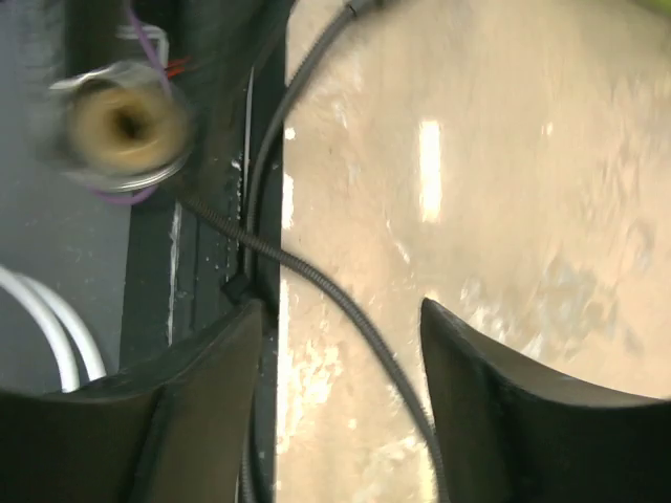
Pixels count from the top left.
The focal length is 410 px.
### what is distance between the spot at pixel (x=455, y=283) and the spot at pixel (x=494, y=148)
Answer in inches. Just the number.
5.5

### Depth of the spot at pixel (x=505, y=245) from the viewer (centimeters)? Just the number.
39.2

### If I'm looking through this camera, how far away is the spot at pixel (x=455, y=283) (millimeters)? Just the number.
391

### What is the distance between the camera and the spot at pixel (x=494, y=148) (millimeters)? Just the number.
403

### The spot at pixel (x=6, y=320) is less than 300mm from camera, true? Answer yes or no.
no

